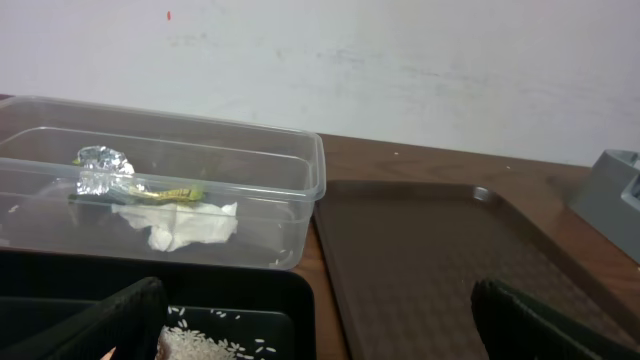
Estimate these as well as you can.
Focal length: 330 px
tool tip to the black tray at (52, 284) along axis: 117 mm
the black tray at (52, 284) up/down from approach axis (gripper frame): 110 mm down
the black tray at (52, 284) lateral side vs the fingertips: Left
